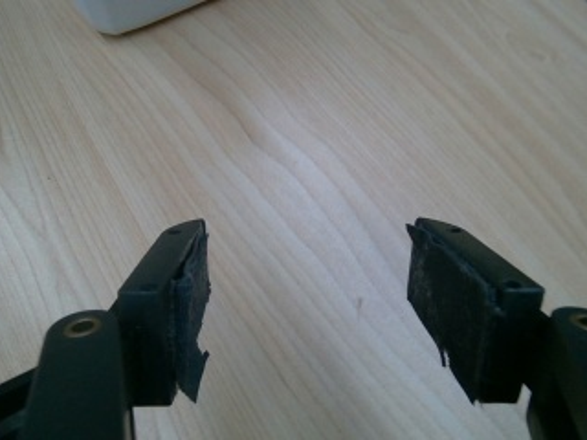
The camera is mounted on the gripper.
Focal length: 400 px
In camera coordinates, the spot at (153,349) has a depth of 6.9 cm.
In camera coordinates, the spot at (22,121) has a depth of 18.9 cm.
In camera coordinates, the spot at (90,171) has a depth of 18.6 cm.
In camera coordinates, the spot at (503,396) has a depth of 7.4 cm.
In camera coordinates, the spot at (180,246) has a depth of 8.6 cm.
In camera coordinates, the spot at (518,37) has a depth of 26.3 cm.
